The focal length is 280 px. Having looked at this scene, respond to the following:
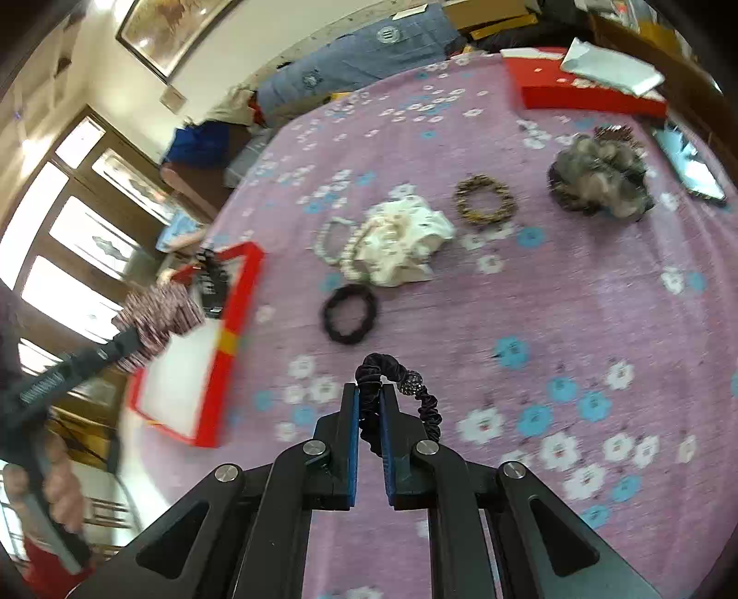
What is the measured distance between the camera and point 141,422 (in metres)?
0.364

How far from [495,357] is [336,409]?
0.125 meters

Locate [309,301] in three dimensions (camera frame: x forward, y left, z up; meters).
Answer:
(0.278, 0.055, 0.017)

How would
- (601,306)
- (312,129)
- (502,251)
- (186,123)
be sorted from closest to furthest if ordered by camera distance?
(601,306) → (502,251) → (312,129) → (186,123)

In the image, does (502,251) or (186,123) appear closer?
(502,251)

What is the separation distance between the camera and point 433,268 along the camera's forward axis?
224 millimetres

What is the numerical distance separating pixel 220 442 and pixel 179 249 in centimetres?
300.1

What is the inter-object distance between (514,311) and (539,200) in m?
0.113

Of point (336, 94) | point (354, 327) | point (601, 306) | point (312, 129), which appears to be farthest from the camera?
point (336, 94)

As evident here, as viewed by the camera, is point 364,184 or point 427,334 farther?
point 364,184

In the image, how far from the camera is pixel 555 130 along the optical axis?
21.6 cm

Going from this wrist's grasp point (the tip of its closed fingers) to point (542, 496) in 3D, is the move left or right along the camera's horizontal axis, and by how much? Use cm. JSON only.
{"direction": "right", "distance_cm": 4.5}

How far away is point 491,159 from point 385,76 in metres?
1.410

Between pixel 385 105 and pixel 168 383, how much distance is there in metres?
0.603

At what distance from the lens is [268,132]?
1603mm

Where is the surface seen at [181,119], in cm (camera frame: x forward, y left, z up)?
(192.5, 190.4, 206.7)

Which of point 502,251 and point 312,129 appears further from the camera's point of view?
point 312,129

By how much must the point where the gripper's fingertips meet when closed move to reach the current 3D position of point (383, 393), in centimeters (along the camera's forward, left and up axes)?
(-1.9, -0.7, 0.6)

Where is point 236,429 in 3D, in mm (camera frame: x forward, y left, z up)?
(254, 132, -115)

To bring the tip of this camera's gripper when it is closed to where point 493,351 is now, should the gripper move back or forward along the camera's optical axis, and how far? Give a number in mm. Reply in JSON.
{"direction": "forward", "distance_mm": 45}

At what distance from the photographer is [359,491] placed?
0.571 ft

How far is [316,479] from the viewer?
0.069 meters

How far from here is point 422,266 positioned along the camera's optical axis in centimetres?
21.4

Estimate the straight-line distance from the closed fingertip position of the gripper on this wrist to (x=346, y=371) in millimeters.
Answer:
96

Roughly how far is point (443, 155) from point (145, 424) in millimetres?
597

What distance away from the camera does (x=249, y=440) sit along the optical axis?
240mm

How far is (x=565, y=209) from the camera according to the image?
0.182 m
